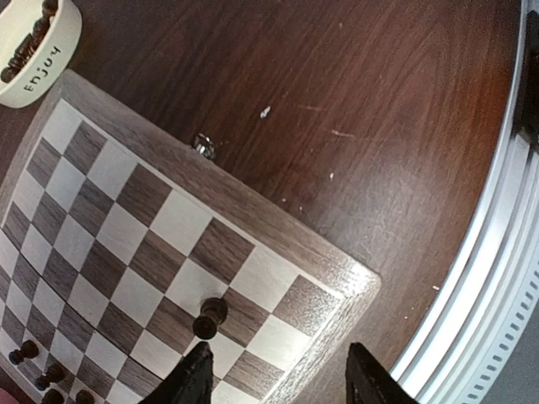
[request] Hey, is the pawn near column 55, row 374 within 10 cm of your fingertips right now? Write 1 for yes and 0 for no.
[reply] 0
[request] The cream cat bowl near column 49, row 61 within 51 cm of the fingers' ends? Write 1 for yes and 0 for no.
[reply] 1
